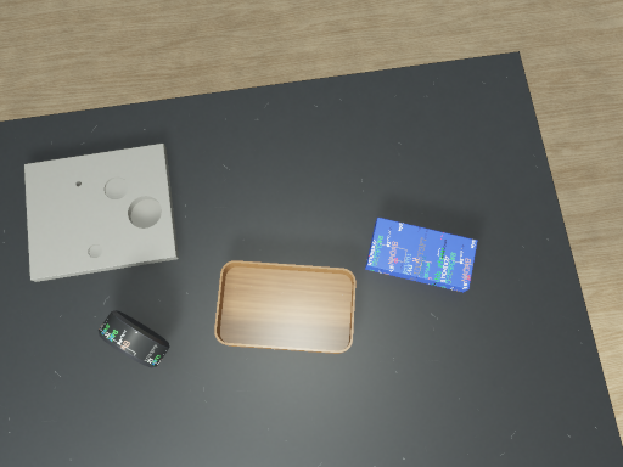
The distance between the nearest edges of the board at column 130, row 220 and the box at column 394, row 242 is 10.0 inches.
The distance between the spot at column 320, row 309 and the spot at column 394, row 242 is 5.2 inches.
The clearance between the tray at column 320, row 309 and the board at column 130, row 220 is 2.6 inches.
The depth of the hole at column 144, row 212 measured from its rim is 0.6 inches.
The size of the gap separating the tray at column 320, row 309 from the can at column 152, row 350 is 2.3 inches.
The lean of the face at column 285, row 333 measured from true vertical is 90 degrees.
